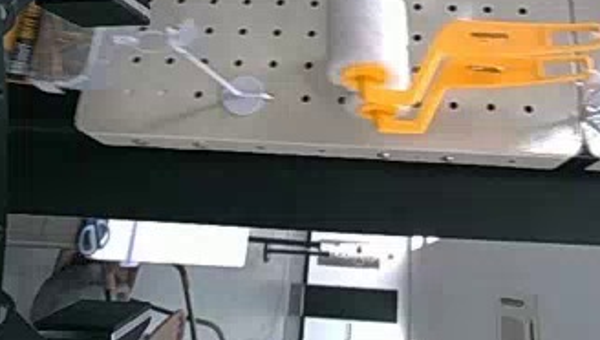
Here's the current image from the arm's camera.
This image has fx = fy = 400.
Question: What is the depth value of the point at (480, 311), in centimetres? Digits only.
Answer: 281.7

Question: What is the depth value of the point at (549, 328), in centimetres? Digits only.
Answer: 263.7

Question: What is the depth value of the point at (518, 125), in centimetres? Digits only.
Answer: 28.8

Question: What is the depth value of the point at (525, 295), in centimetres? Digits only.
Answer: 271.1

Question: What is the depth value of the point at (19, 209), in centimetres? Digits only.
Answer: 36.4

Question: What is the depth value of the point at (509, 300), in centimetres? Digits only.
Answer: 275.0

